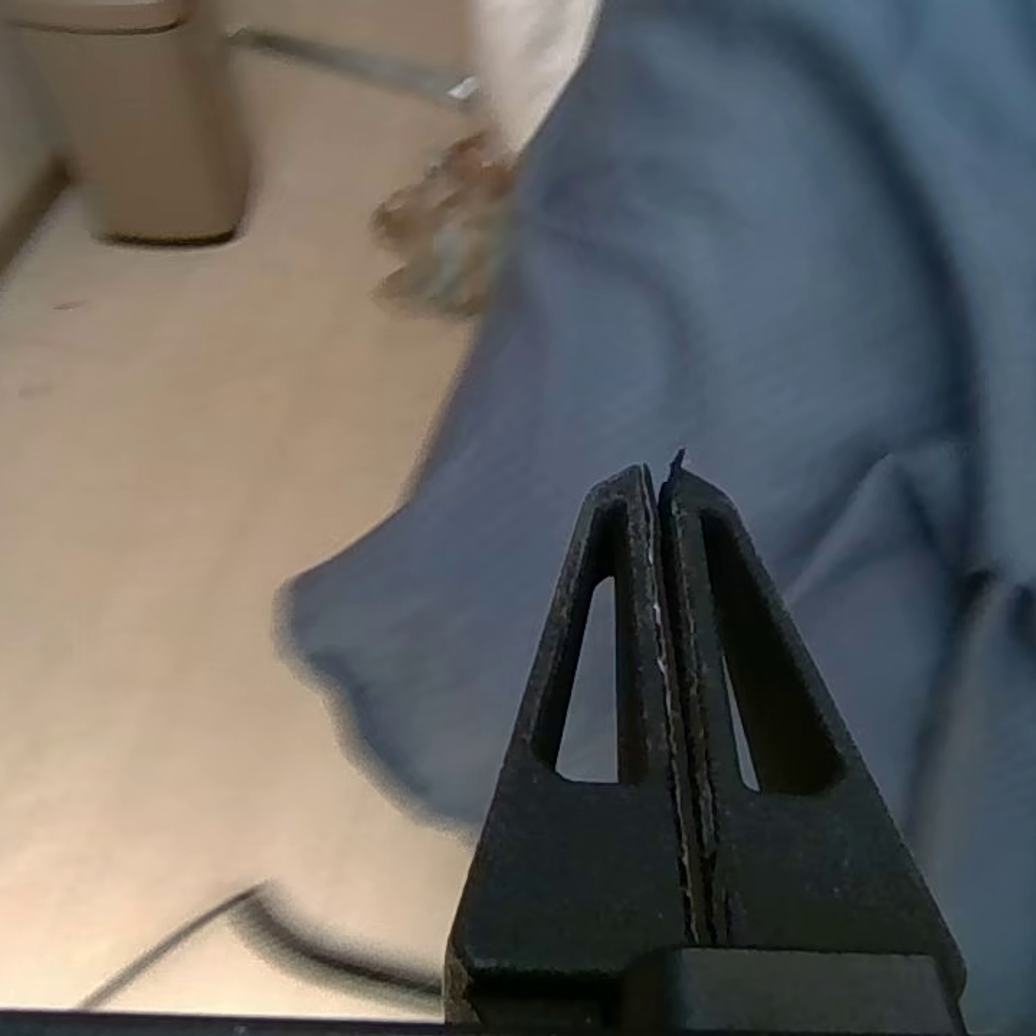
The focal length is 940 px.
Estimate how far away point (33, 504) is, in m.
1.035
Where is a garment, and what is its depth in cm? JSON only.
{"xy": [1015, 268], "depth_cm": 32.5}
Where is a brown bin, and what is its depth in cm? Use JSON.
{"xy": [127, 52], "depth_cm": 99.3}
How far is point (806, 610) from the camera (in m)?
0.295
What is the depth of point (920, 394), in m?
0.301
